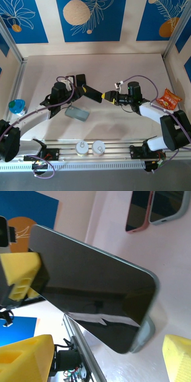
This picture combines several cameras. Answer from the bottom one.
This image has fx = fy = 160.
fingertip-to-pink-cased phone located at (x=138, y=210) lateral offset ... Right 2.4 inches
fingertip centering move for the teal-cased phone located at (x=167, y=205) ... Right 3.7 inches; up 3.0 inches
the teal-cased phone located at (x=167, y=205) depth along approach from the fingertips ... 8.3 inches
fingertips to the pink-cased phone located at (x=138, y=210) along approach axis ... 11.3 inches
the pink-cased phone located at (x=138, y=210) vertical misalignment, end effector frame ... Up 2.6 inches
